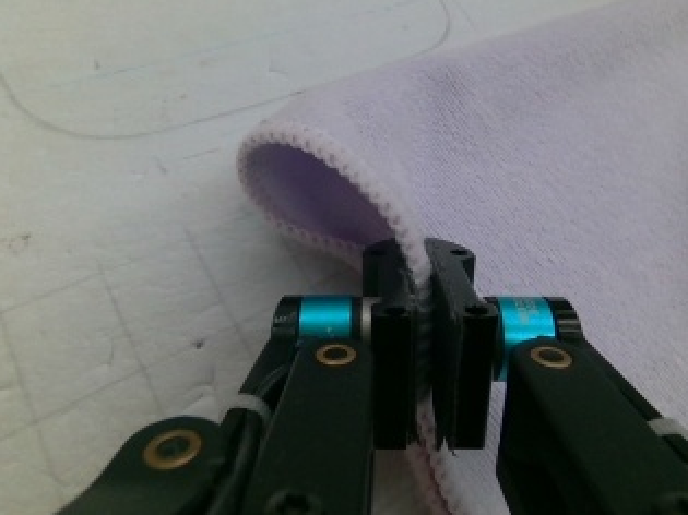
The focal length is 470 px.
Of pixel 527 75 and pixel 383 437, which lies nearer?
pixel 383 437

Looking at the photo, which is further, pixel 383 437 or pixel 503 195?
pixel 503 195

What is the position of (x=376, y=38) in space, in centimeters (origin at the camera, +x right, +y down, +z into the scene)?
(1.1, -7.4, 15.8)

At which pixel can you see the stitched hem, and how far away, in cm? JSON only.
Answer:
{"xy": [400, 230], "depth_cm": 8.6}

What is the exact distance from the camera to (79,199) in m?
0.111

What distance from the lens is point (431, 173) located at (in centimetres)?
11.7

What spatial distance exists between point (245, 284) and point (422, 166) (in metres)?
0.051

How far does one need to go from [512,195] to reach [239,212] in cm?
6.9

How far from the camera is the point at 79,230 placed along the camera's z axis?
0.353 ft

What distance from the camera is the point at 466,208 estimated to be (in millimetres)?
114

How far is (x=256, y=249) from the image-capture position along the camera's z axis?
11.1cm

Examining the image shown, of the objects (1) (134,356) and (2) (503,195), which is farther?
(2) (503,195)

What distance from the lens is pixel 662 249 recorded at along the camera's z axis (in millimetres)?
122

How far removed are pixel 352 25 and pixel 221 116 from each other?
0.201 ft

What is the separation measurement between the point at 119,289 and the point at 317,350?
5.4 cm

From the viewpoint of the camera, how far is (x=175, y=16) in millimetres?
145

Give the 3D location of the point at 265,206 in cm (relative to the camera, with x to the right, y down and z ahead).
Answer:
(-1.6, -1.0, 9.7)

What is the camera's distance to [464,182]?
0.119 m
